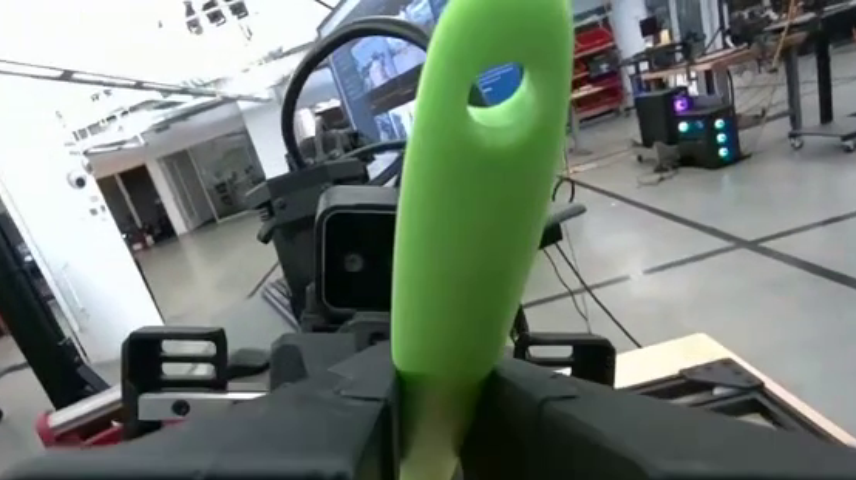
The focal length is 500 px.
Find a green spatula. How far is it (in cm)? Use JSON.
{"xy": [481, 156], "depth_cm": 5.7}
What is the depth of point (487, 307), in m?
0.070
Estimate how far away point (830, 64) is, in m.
3.732
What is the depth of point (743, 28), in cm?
391.5
